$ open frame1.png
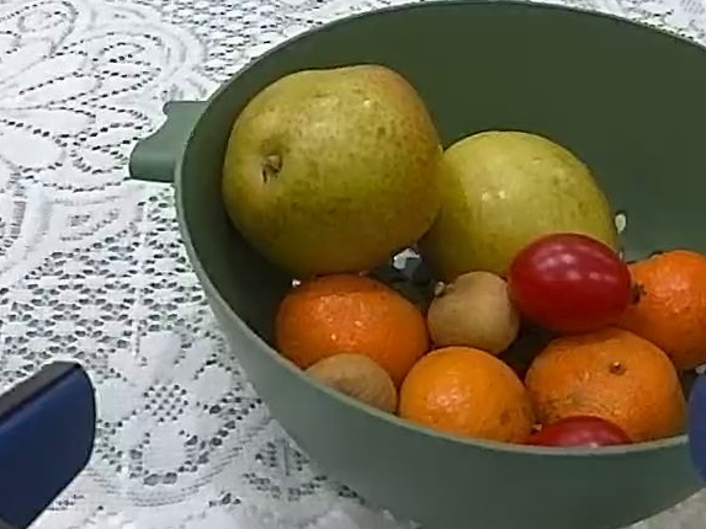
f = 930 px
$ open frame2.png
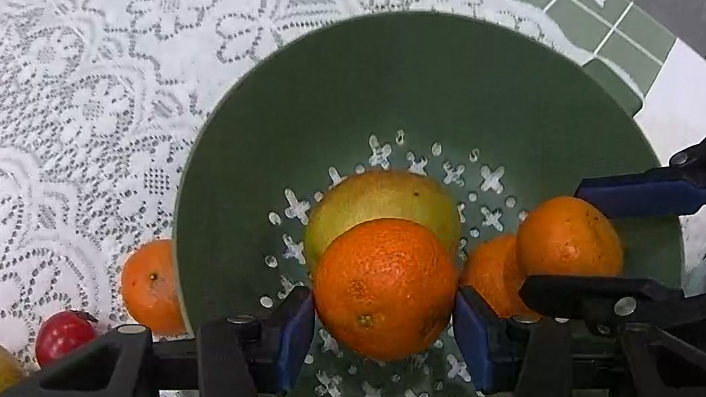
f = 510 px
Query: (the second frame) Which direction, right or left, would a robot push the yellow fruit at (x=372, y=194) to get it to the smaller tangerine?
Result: Left
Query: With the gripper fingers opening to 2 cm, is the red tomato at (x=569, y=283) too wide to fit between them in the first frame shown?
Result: Yes
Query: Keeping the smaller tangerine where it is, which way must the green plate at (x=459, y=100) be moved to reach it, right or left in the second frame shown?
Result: Left
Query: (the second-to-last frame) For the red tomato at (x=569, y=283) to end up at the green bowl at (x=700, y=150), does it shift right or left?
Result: Right
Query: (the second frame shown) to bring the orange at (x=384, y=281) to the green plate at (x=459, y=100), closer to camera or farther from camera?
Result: Farther
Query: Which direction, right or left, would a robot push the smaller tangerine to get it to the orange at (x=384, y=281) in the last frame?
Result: Right
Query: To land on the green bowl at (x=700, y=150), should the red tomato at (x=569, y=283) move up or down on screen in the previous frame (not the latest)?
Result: Up
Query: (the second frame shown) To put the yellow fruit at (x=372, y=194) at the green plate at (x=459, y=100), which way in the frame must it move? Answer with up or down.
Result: Up
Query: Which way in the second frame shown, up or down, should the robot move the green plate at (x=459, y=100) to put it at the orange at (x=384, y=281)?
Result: Down
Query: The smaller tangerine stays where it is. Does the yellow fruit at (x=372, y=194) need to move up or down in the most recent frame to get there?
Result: Down
